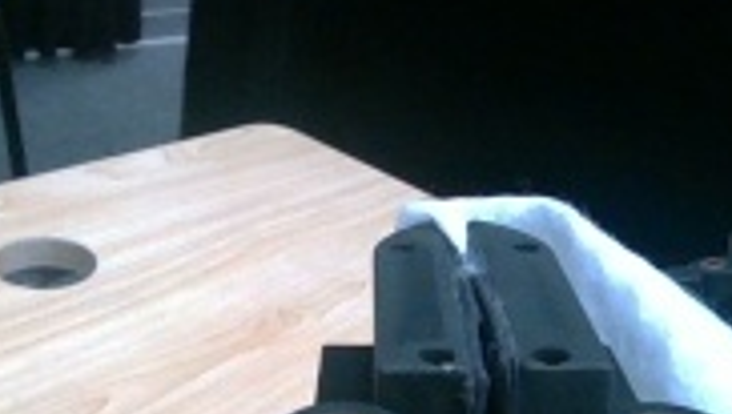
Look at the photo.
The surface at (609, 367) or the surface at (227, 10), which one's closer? surface at (609, 367)
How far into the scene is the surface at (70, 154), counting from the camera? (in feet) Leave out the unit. 6.0
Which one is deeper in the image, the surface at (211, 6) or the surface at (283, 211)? surface at (211, 6)
